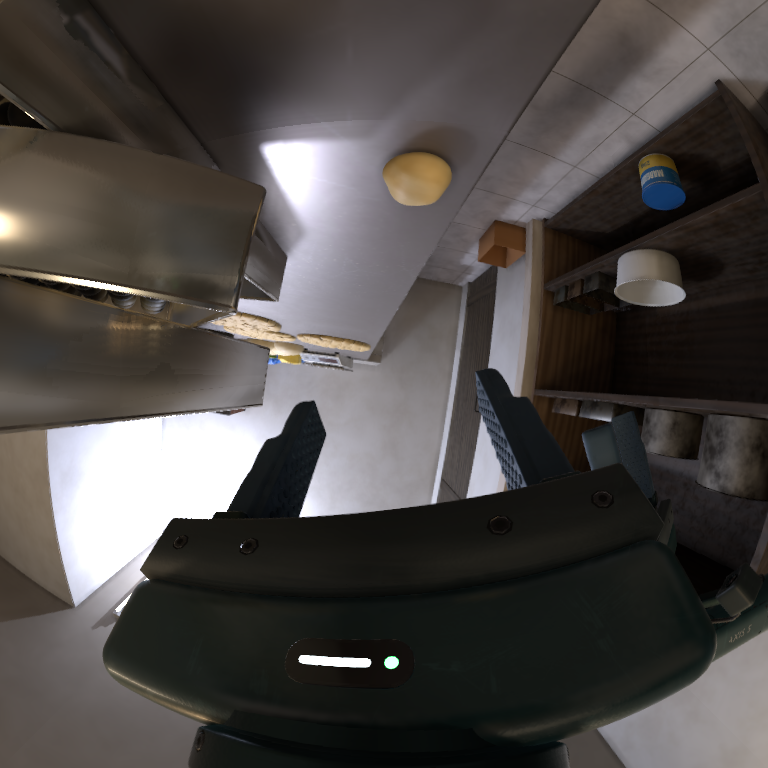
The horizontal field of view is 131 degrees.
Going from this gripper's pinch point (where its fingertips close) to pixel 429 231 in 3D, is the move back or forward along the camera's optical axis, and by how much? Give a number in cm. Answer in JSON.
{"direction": "forward", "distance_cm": 14.6}

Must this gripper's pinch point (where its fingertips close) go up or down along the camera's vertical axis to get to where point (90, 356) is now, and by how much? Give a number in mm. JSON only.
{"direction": "up", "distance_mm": 23}

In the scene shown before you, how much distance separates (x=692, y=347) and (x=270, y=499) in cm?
164.2

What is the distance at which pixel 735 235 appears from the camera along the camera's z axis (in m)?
0.524

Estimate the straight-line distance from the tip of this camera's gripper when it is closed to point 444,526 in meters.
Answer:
0.097

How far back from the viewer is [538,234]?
1549 mm

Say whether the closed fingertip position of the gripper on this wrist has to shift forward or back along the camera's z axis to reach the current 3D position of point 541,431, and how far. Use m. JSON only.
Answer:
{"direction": "back", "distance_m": 0.058}

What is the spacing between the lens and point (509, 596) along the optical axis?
0.041m

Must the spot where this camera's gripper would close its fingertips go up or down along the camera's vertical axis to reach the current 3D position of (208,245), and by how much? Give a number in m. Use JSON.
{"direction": "up", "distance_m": 0.069}

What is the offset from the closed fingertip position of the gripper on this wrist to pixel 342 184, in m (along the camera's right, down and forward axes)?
(-0.039, -0.167, 0.080)

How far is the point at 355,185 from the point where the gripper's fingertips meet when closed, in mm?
186

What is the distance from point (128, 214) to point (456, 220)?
1.968 m

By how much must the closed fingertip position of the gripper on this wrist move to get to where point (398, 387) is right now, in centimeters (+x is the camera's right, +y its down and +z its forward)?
(12.1, 2.1, 279.5)

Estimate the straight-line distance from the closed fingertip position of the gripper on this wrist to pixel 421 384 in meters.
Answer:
2.831

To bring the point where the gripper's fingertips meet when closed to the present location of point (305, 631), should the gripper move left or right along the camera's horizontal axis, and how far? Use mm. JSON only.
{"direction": "left", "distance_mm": 18}

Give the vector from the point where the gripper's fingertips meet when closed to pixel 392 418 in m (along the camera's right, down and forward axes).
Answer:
(0.069, 0.294, 2.795)

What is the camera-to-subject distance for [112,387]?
0.144m

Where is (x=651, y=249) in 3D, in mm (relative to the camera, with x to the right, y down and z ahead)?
(899, -452, 815)

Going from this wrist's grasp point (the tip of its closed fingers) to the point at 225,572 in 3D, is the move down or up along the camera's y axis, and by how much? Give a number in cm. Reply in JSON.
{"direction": "down", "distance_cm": 2.8}

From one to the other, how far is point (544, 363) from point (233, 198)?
1624 mm
